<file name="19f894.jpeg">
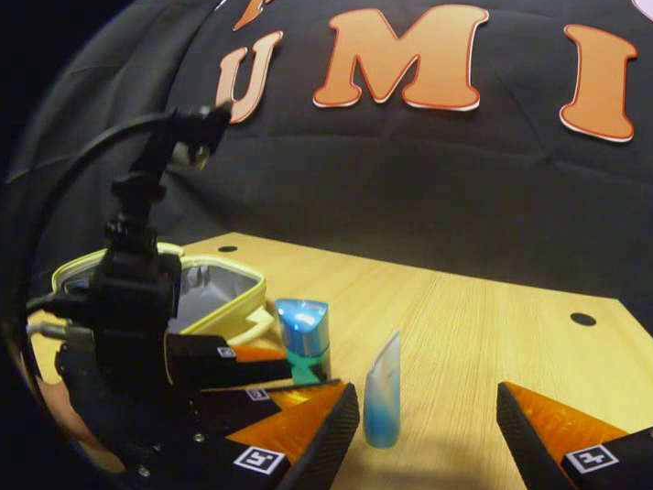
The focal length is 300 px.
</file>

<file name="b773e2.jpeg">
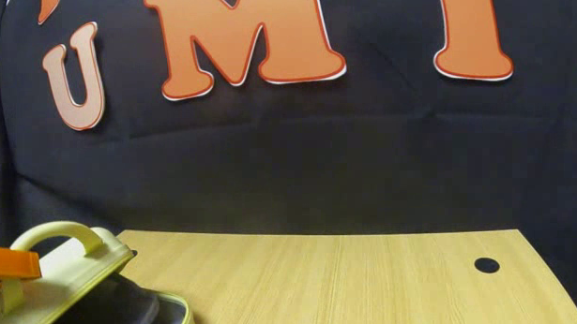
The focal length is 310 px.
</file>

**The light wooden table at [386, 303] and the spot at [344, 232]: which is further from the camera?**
the spot at [344, 232]

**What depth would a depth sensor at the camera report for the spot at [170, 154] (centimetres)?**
roughly 64.3 centimetres

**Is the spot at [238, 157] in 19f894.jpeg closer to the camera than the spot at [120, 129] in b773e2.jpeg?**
no

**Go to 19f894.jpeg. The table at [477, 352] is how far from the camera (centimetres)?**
roughly 32.5 centimetres

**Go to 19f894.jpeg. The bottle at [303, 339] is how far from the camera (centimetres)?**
roughly 19.8 centimetres

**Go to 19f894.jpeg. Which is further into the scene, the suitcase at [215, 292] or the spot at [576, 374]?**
the suitcase at [215, 292]

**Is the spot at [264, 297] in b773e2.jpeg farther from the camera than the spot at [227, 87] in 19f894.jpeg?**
no

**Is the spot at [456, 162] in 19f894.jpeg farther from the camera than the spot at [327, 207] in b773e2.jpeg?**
no

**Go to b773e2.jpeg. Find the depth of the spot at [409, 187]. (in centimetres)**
roughly 56.7 centimetres

